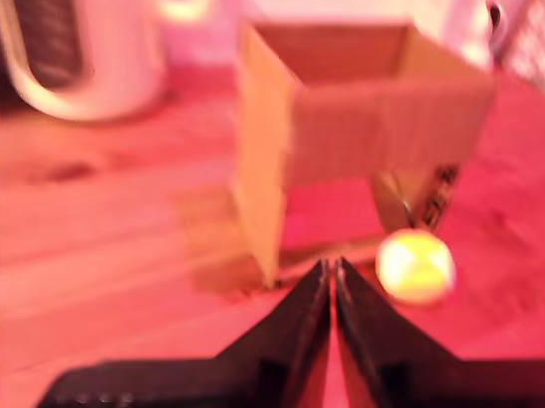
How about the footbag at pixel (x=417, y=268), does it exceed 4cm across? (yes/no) Yes.
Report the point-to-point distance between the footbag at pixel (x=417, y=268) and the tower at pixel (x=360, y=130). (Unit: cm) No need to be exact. Around 13cm.
